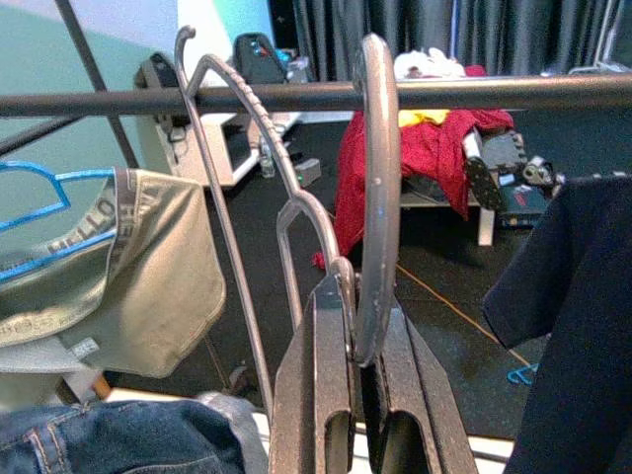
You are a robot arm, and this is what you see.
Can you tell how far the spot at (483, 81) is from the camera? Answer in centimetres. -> 21.5 centimeters.
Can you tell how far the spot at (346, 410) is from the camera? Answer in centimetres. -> 6.6 centimeters.
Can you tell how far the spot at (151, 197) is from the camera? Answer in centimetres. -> 42.9 centimeters.
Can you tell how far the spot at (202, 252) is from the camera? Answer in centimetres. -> 51.6 centimeters.
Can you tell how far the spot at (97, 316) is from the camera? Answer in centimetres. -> 41.6 centimeters.
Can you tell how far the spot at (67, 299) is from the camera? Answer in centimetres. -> 39.8 centimeters.
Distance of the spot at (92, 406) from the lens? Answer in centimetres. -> 28.3 centimeters.
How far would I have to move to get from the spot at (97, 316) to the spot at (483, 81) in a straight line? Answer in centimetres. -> 40.9 centimeters.
